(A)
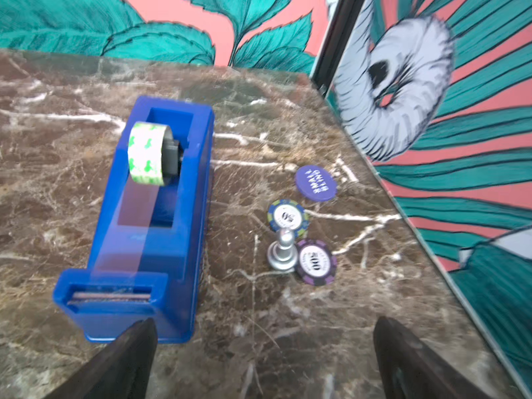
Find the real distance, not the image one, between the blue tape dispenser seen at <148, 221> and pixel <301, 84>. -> Approximately 36.4 centimetres.
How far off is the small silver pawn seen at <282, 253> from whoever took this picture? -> The small silver pawn seen at <282, 253> sits about 17.6 centimetres away.
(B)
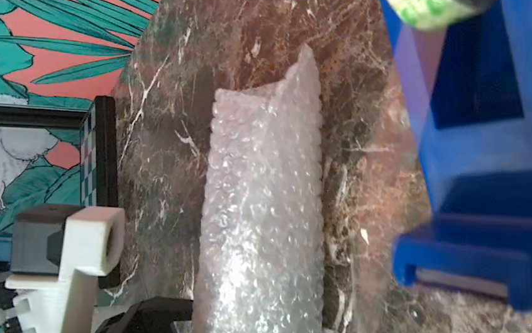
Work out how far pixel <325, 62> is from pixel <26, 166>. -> Estimated: 80.5 centimetres.
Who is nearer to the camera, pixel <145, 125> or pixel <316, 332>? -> Pixel <316, 332> is the nearer one.
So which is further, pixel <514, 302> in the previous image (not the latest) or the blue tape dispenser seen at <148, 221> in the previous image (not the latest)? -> pixel <514, 302> in the previous image (not the latest)
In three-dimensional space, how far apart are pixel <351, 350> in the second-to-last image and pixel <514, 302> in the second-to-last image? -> My estimate is 17.3 centimetres.
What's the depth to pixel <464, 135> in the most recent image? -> Approximately 11.5 centimetres.
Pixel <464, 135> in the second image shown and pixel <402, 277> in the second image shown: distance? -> That's roughly 4.3 centimetres.
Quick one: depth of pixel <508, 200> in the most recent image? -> I'd estimate 10.9 centimetres.
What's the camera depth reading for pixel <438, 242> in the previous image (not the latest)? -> That's 26.5 centimetres.
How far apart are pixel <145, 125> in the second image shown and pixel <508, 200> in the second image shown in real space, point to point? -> 54.3 centimetres
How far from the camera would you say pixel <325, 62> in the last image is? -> Around 26.1 centimetres.
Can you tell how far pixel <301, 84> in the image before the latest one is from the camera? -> Depth: 40.1 centimetres.
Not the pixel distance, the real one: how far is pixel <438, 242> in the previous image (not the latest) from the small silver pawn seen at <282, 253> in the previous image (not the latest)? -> About 20.9 centimetres apart.
